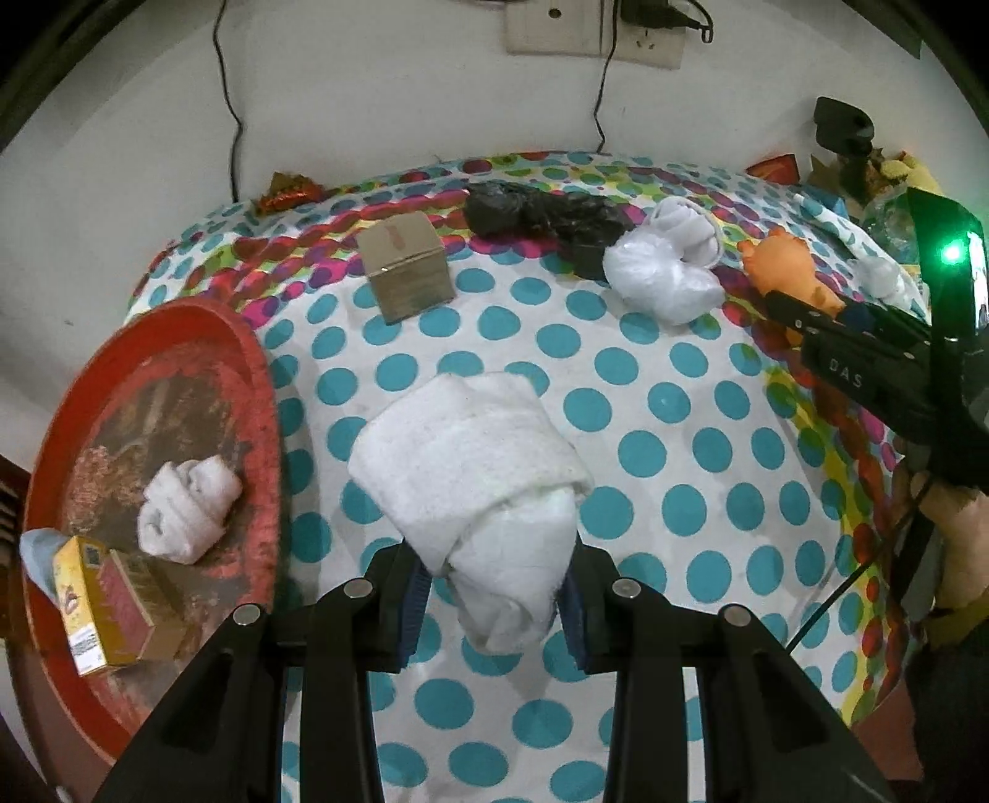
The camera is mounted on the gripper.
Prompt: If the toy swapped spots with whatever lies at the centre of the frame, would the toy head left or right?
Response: left

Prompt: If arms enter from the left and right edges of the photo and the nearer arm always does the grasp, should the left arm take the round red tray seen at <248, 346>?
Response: yes

